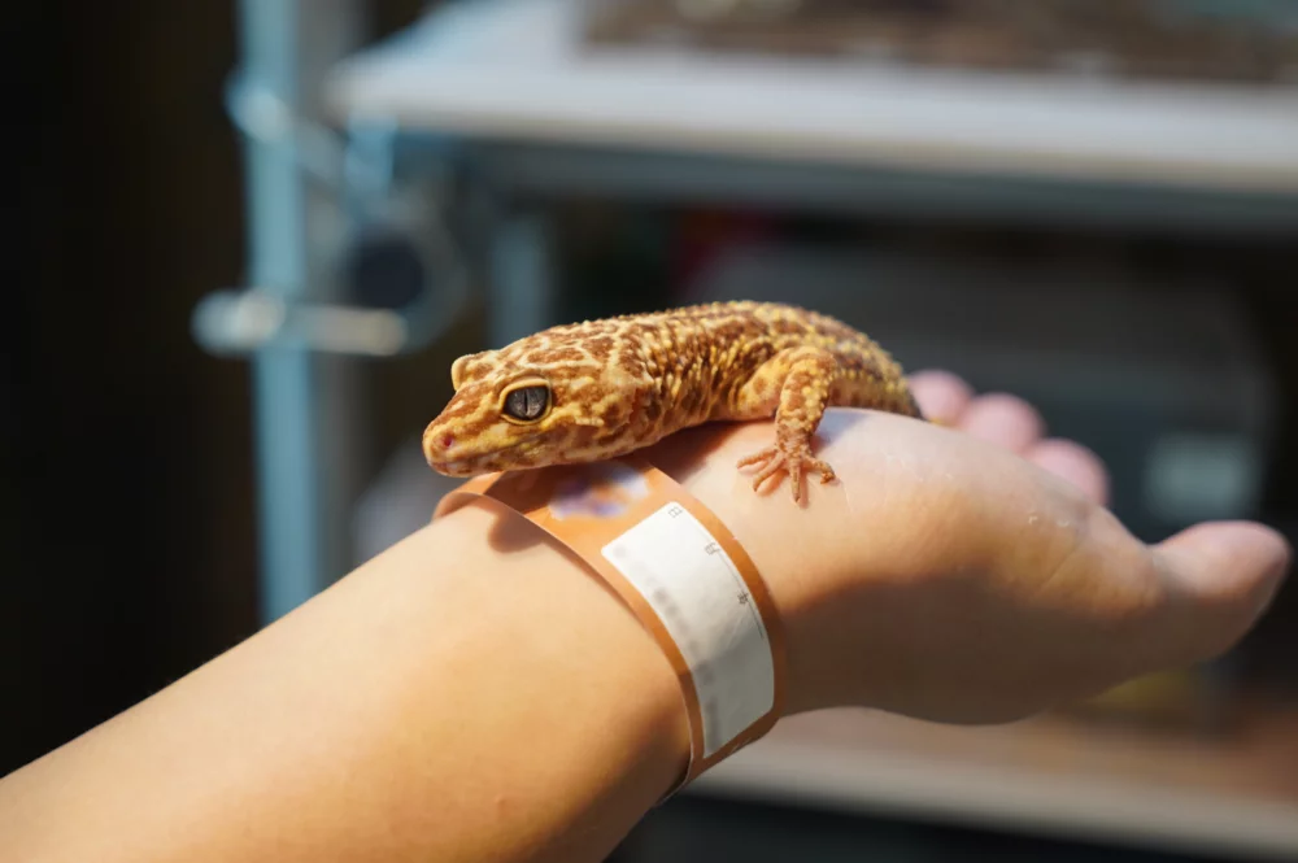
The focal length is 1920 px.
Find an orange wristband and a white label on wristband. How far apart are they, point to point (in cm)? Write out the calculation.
Orange wristband: pixel (665, 587), depth ≈ 27.6 cm
White label on wristband: pixel (704, 618), depth ≈ 27.7 cm
Gap in the image plane ≈ 0.7 cm
Depth gap = 27.7 − 27.6 = 0.1 cm
Straight-line distance = √(gap in the image plane² + depth gap²) = √(0.7² + 0.1²) = 0.7 cm
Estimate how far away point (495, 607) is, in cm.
28.4
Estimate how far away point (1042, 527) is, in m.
0.316
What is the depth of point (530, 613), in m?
0.284
